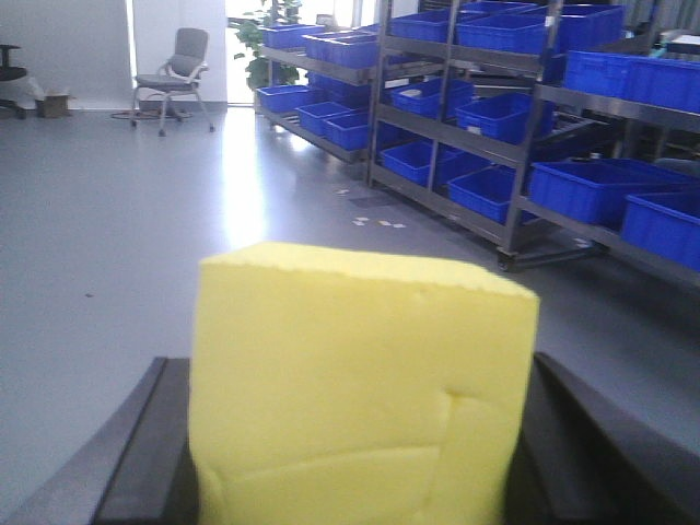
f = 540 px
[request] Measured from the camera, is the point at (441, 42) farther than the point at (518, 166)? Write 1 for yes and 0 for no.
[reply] 1
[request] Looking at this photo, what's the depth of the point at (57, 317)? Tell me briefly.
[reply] About 196 centimetres.
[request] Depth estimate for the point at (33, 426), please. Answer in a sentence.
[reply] That's 147 centimetres.
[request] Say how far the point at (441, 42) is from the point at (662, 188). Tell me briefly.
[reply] Looks like 146 centimetres.
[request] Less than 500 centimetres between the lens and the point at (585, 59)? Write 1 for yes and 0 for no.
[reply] 1
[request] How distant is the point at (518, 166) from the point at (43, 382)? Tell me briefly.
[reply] ~208 centimetres
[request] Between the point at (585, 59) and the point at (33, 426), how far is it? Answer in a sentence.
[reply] They're about 228 centimetres apart.
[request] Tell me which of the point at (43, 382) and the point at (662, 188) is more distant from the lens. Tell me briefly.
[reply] The point at (662, 188), I'd say.
